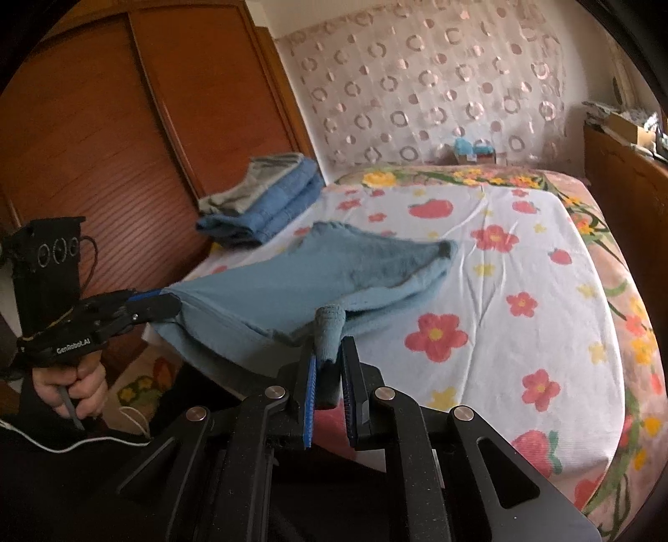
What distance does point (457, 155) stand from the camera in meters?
1.606

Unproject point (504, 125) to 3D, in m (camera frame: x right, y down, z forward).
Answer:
(1.328, -1.137, 1.334)

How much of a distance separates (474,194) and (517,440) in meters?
0.409

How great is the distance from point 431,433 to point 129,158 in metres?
1.066

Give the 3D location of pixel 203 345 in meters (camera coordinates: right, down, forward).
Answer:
(-0.088, 0.049, 0.164)

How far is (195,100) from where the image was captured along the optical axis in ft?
2.593

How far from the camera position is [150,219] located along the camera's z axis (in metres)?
0.776

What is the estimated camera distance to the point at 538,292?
0.199m

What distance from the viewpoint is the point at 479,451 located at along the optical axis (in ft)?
0.155

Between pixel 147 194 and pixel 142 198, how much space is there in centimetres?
2.3

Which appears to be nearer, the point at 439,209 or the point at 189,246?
the point at 439,209

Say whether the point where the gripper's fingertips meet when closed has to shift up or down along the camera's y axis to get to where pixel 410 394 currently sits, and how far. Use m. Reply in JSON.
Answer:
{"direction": "down", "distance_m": 0.054}

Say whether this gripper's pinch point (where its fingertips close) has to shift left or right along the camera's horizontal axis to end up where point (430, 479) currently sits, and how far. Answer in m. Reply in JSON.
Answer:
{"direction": "right", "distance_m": 0.022}

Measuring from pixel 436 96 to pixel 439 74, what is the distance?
19.3 cm

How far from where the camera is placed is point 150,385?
1.893 ft

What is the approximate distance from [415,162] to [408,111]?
1.487 ft

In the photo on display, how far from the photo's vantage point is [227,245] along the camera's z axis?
1.691 ft

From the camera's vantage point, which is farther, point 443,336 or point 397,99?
point 397,99

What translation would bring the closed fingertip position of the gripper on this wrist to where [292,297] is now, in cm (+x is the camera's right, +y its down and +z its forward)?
(-3.3, -1.7, 10.5)

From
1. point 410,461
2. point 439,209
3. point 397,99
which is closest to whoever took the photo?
point 410,461

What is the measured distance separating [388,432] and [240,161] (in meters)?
1.220

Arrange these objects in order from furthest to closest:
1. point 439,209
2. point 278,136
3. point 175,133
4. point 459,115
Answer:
point 459,115 → point 278,136 → point 175,133 → point 439,209

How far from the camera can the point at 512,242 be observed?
270 millimetres

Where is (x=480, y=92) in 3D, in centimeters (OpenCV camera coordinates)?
(113.3, -136.0, 127.7)

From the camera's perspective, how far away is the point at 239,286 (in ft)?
0.808

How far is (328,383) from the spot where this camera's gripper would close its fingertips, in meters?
0.023

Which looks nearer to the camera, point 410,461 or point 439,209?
point 410,461
